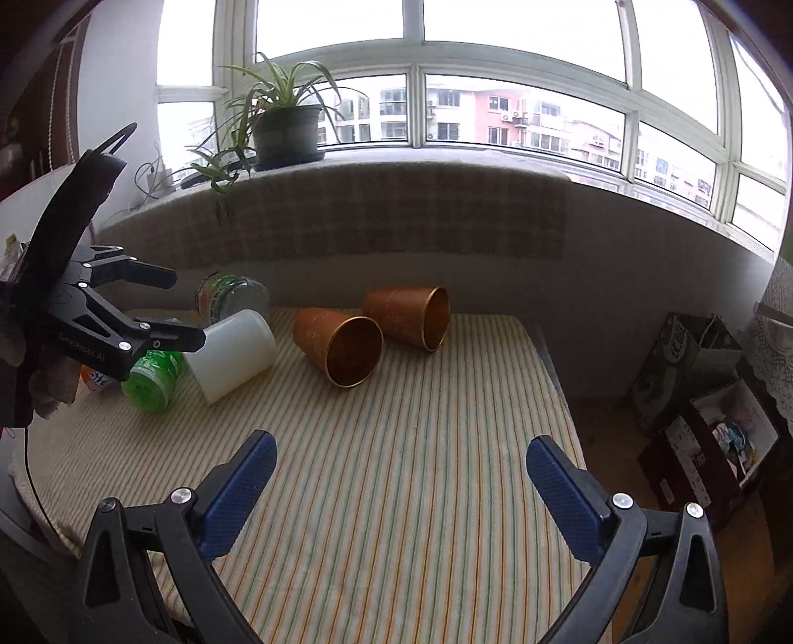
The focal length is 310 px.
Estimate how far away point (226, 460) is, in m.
0.24
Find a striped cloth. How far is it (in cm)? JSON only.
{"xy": [400, 519], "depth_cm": 20.1}
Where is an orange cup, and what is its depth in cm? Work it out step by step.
Location: (345, 345)
Edge pixels: (293, 339), (379, 357)
Size in the image = √((379 - 293)² + (357 - 339)²) = 88 px
Real size ≈ 9.6 cm
Distance from the camera = focal length · real size / size in the image = 310 · 9.6 / 88 = 33.8 cm
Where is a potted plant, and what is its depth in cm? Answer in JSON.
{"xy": [279, 110], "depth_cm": 39.2}
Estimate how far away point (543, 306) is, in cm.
45.3
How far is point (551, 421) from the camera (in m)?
0.26
